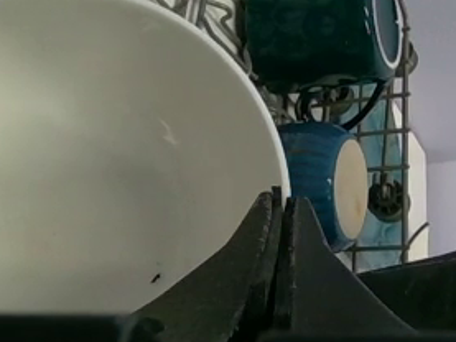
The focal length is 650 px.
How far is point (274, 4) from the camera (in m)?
0.427
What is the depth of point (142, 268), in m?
0.201
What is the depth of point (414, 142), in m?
0.913
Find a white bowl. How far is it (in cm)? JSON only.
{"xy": [45, 147], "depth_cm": 19.8}
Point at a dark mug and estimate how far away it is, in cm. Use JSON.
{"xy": [323, 23], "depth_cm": 41.3}
